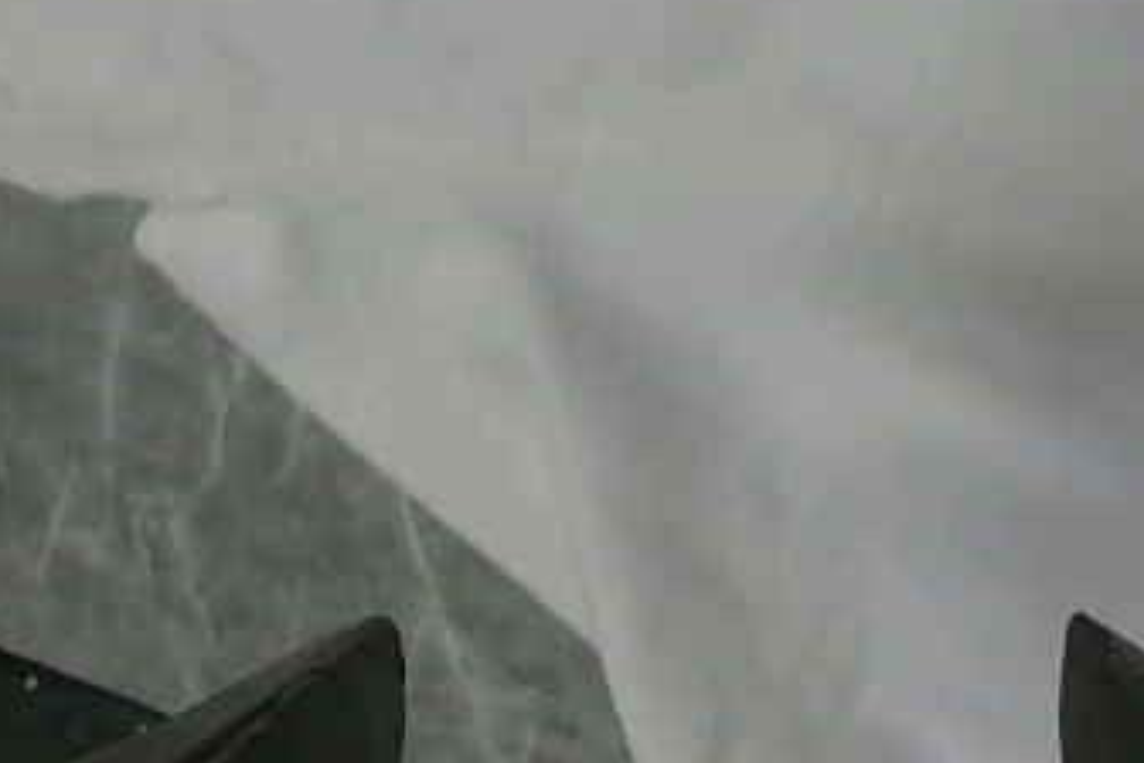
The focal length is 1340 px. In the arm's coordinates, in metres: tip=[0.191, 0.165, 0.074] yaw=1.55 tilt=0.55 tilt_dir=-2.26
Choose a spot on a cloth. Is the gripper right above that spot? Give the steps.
Cloth: pixel (900, 172)
Spot straight below the gripper: (927, 412)
Error right in the image ~ -0.005 m
Error up in the image ~ 0.036 m
Image right, in the arm's axes = (cos(yaw), sin(yaw)) = (cos(1.55), sin(1.55)) = (0.021, 1.000)
Image up, in the arm's axes = (-sin(yaw), cos(yaw)) = (-1.000, 0.021)
Move = error right * image right + error up * image up = -0.005 * (0.021, 1.000) + 0.036 * (-1.000, 0.021) = (-0.036, -0.004) m
Goal = tip + move = (0.191, 0.165) + (-0.036, -0.004) = (0.155, 0.161) m
Distance to move = sqrt((-0.036)**2 + (-0.004)**2) = 0.036 m
Lined up (within 0.02 m)? 0.036 >= 0.02, so no
